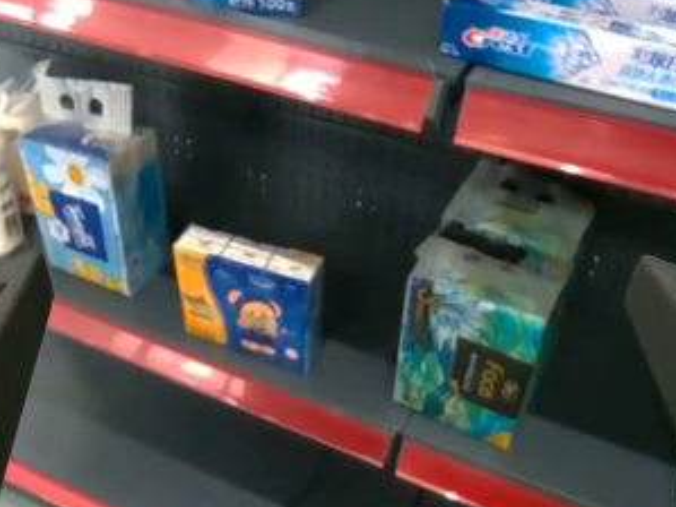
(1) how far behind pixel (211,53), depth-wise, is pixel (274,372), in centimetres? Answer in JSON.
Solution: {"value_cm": 22.6}
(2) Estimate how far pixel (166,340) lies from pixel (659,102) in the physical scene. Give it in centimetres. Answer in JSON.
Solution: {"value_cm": 55.2}
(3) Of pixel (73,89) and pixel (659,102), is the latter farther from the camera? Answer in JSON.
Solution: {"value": false}
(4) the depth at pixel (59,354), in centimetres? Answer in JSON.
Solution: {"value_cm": 125.4}
